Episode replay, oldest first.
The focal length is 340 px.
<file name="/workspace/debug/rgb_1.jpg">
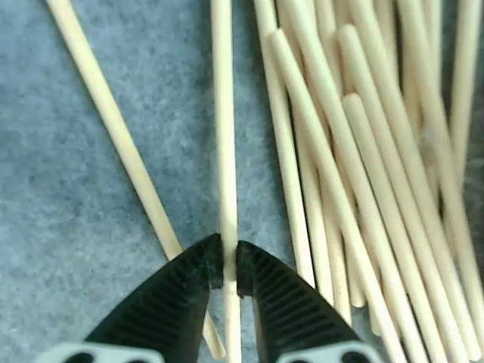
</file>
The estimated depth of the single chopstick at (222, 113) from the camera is 10.9 cm.
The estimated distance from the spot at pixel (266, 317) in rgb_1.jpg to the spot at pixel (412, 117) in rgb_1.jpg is 7.8 cm.
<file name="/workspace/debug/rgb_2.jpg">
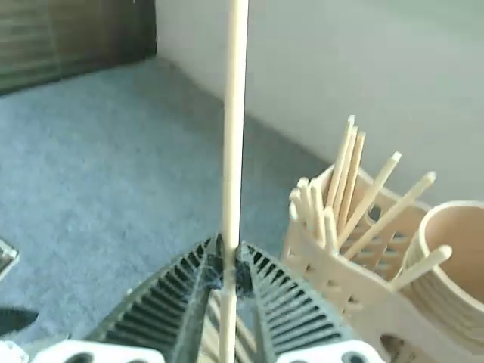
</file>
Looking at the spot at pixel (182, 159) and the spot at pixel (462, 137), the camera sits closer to the spot at pixel (462, 137).
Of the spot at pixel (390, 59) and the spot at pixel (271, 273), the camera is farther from the spot at pixel (390, 59).
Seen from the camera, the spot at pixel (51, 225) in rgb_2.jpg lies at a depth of 37.9 cm.
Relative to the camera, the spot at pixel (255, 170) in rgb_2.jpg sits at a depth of 49.1 cm.
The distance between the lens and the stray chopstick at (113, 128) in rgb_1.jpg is 11.2 cm.
